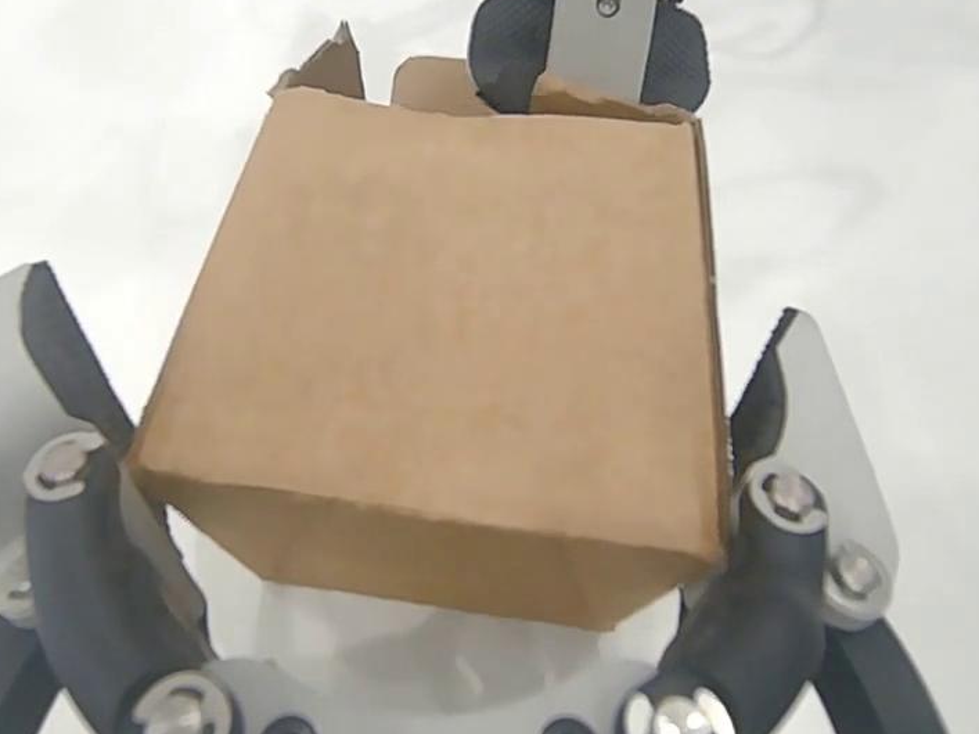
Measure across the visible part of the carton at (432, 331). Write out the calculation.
Actual size ≈ 7.9 cm
Edges: (191, 293), (720, 377)
Size in pixels = √((720 − 191)² + (377 − 293)²) = 536 px
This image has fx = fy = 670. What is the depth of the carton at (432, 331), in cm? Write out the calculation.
Distance = focal length × actual size / size in pixels = 670 × 7.9 / 536 = 9.9 cm
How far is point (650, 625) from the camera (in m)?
0.147
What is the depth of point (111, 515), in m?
0.079
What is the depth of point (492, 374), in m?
0.093
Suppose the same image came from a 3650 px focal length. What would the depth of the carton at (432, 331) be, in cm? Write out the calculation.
Distance = focal length × actual size / size in pixels = 3650 × 7.9 / 536 = 53.8 cm
